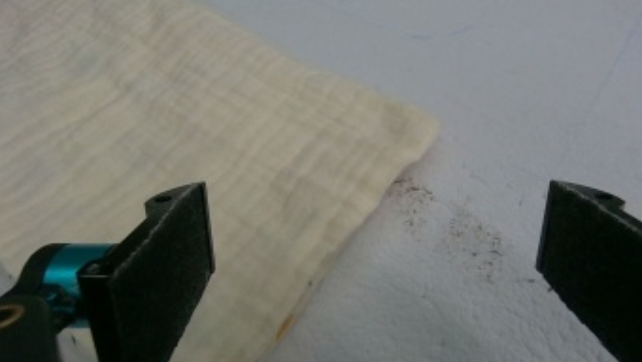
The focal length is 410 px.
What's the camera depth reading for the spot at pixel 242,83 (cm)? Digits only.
20.0
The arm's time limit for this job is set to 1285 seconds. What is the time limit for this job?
1285 seconds
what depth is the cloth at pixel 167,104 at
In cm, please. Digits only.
19.4
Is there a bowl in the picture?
No, there is no bowl in view.
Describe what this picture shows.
A cream cloth lies on a pale surface beside some dark specks, with two black gripper fingers at the sides of the view.
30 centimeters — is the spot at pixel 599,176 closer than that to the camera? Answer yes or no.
yes
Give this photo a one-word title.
Cloth
